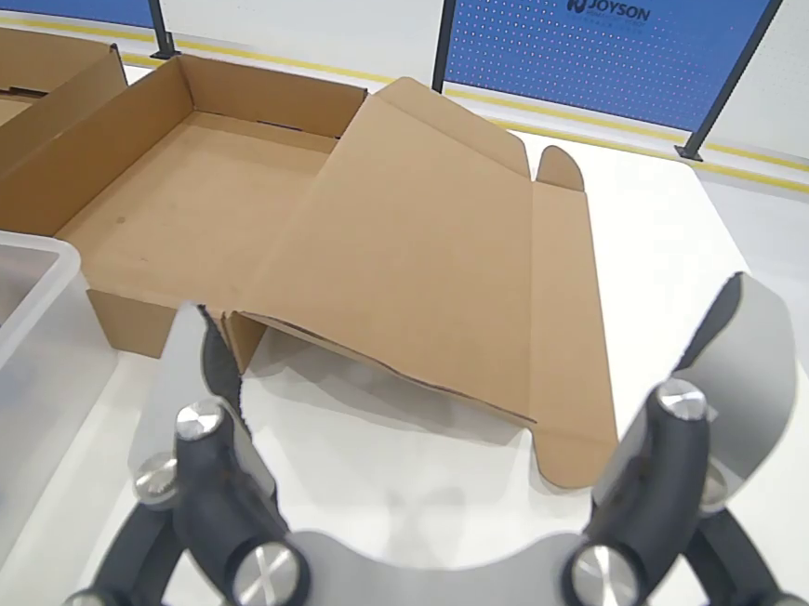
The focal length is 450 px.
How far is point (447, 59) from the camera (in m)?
2.288
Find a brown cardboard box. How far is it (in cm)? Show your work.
Position in the image: (410, 246)
Edge pixels: (46, 145), (600, 318)
Size in pixels = sqrt((600 - 46)**2 + (318 - 145)**2) = 580 px
Actual size ~ 48.0 cm
Distance = focal length * actual size / size in pixels = 450 * 48.0 / 580 = 37.2 cm
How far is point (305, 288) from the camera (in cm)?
28.0
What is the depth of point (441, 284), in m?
0.334
